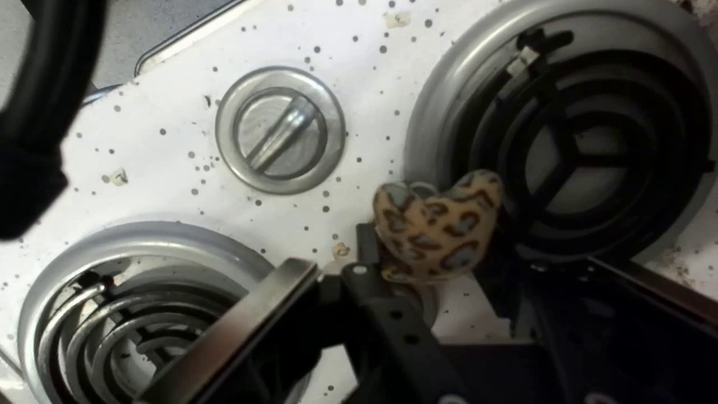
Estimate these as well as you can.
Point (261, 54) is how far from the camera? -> 16.5 cm
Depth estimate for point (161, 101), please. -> 17.1 cm
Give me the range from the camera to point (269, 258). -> 19.6 cm
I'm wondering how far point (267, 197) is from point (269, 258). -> 3.1 cm
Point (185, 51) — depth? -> 16.5 cm
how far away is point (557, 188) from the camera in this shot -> 17.4 cm
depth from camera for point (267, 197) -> 18.6 cm
